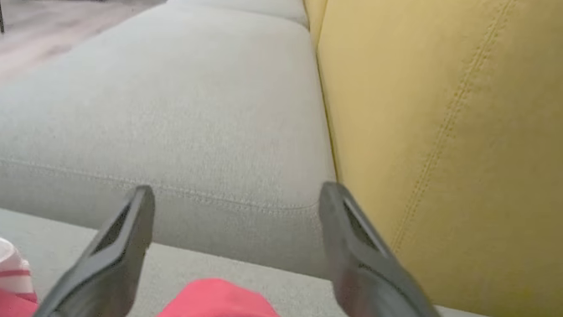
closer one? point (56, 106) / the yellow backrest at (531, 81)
the yellow backrest at (531, 81)
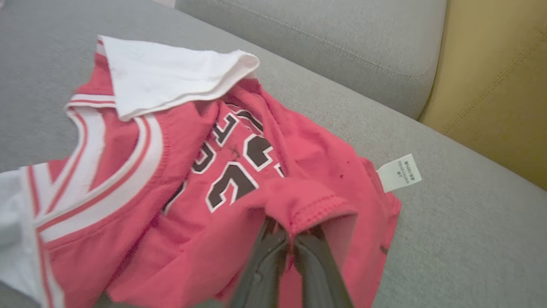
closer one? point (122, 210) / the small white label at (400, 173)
point (122, 210)
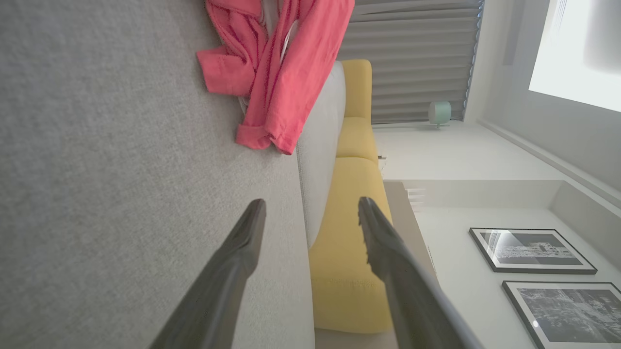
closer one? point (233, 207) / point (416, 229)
point (233, 207)
